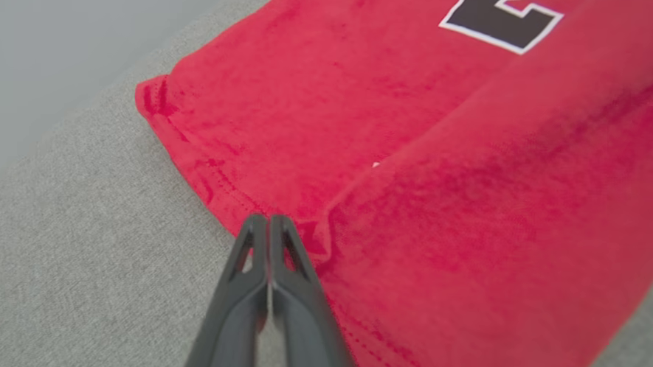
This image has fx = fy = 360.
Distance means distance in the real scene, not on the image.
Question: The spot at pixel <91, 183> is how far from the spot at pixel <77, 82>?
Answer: 425 millimetres.

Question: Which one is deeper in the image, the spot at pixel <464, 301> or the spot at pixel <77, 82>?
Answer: The spot at pixel <77, 82>.

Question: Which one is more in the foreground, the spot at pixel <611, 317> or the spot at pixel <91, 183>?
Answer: The spot at pixel <611, 317>.

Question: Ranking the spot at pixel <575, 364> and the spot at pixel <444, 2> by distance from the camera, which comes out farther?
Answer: The spot at pixel <444, 2>.

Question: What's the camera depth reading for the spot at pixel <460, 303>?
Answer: 120 millimetres.

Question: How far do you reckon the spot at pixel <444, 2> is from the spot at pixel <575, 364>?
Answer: 171 millimetres.

